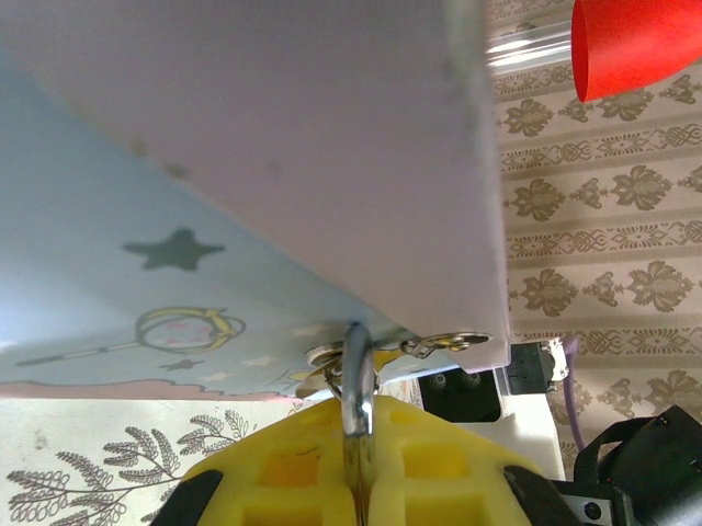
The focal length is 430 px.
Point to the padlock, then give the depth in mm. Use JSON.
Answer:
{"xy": [357, 373], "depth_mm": 68}

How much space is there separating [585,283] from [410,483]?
61.0cm

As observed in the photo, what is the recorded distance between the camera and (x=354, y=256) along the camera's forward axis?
0.183ft

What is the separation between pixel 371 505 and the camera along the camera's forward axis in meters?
0.06

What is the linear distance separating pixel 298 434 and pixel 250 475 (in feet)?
0.04

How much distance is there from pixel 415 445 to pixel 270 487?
0.96 inches

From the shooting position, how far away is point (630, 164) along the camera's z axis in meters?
0.61

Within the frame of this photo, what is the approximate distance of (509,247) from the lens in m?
0.63

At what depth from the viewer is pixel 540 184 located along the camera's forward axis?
0.64 meters

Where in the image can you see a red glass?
[634, 42]

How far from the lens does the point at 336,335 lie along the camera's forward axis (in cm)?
8.2

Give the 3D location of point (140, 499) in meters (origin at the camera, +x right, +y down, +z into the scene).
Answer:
(-0.060, 0.066, 0.118)

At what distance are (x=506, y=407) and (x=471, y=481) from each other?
0.467 ft

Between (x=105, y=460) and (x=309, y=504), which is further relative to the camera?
(x=105, y=460)

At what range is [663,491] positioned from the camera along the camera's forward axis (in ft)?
0.65

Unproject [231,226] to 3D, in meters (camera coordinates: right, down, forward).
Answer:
(-0.014, -0.004, 0.048)

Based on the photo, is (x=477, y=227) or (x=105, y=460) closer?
(x=477, y=227)

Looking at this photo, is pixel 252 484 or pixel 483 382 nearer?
pixel 252 484

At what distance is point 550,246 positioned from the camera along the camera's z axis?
0.61 meters

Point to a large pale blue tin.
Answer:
(165, 219)
